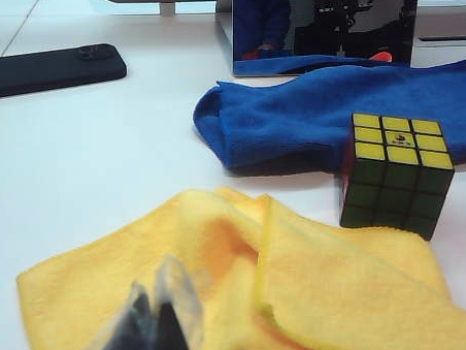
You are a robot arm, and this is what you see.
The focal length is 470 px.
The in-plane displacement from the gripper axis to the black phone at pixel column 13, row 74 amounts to 184 mm to the left and 108 mm down.
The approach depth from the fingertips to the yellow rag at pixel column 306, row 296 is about 85 mm.
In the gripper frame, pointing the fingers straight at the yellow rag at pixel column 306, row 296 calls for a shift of 58 mm to the right and 91 mm down.
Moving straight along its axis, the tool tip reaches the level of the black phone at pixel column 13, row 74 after 384 mm.
